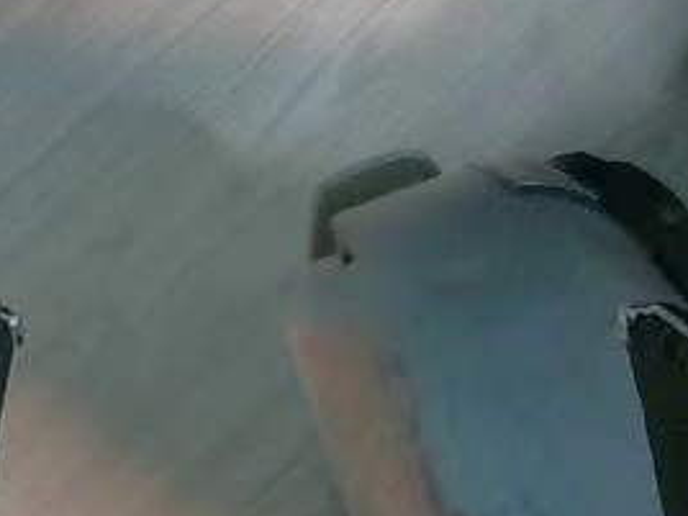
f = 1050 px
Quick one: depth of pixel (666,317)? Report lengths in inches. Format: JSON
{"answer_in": 4.2}
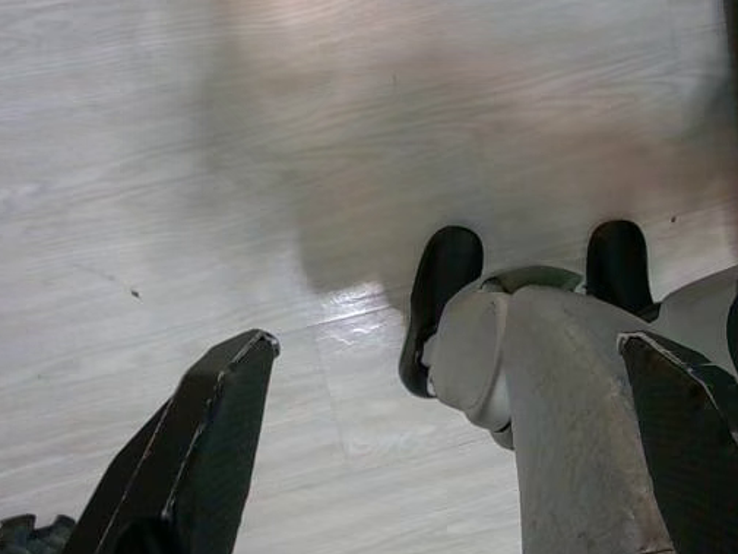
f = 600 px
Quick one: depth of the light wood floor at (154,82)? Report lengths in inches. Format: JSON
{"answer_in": 23.0}
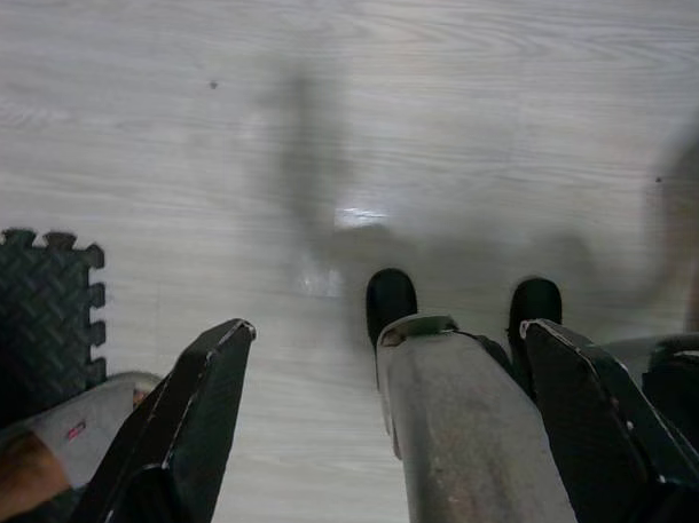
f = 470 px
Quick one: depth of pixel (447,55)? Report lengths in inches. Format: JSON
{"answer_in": 24.2}
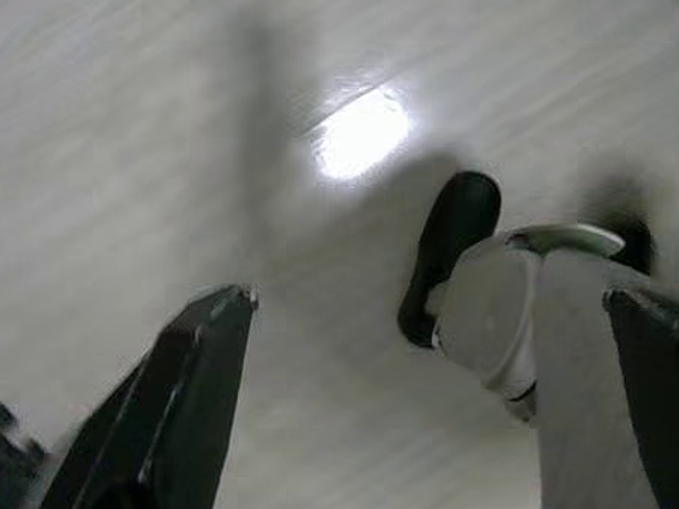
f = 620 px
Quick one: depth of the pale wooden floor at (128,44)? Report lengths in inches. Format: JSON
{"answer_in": 24.2}
